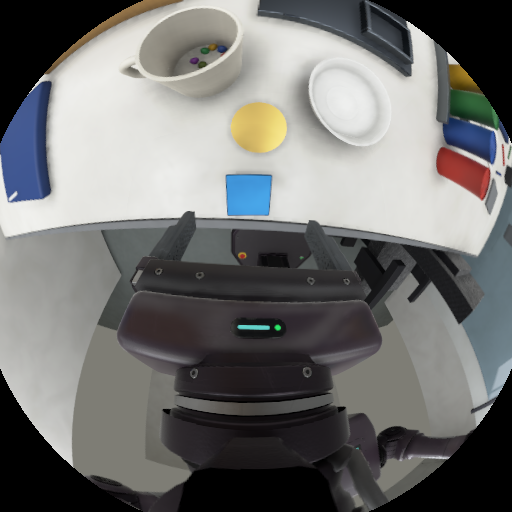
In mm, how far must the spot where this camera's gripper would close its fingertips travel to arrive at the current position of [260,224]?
85

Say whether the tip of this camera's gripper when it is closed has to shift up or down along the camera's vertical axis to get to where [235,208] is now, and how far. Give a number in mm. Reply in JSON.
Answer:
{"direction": "up", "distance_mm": 34}

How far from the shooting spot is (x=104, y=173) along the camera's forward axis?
162 mm

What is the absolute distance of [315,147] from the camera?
0.581 feet

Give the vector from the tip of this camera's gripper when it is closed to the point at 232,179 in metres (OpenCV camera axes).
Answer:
(-0.026, -0.065, 0.038)

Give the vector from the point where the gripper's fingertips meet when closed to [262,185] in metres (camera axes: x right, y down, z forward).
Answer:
(0.012, -0.060, 0.046)

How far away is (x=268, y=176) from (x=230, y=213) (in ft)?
0.240

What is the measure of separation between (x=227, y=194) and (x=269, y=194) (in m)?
0.056

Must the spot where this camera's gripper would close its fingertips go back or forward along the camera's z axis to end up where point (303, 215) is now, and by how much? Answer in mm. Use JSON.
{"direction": "forward", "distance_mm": 82}

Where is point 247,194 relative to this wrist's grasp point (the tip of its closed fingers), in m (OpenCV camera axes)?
(-0.007, -0.050, 0.052)

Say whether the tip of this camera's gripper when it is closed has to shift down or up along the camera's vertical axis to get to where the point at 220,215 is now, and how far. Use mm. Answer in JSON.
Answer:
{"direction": "up", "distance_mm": 26}

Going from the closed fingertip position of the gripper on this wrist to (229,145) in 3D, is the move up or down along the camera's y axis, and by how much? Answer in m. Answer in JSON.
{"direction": "up", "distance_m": 0.102}

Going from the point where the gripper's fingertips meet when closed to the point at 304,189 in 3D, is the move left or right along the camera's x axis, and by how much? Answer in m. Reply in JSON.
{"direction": "right", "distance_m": 0.072}

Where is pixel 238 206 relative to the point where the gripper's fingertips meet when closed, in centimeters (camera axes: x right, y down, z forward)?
(-2.0, -3.6, 6.3)

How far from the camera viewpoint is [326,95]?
4.88 inches

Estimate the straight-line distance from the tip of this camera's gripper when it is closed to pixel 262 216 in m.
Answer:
0.084

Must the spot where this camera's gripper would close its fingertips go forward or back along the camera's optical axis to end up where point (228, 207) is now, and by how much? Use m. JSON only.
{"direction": "forward", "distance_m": 0.062}

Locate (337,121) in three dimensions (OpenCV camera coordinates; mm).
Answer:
(101, -166, 144)

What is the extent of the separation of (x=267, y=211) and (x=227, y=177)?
0.240 ft

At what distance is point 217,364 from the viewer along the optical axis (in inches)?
1.56
